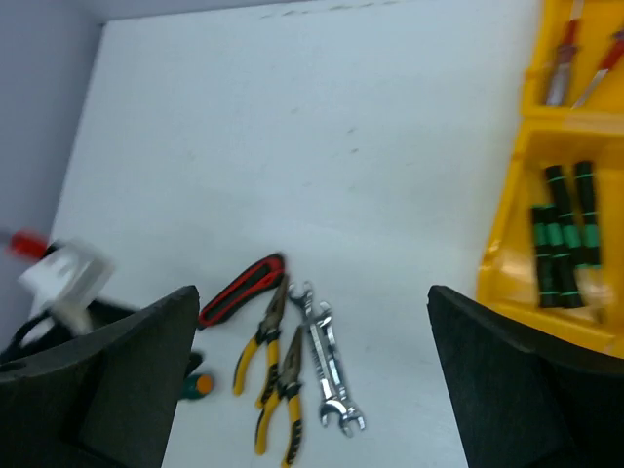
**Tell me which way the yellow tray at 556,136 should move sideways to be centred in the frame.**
left

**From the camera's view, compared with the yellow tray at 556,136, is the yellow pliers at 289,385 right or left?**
left

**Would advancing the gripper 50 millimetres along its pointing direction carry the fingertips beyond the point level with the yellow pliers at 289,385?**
no

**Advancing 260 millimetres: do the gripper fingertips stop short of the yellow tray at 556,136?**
no

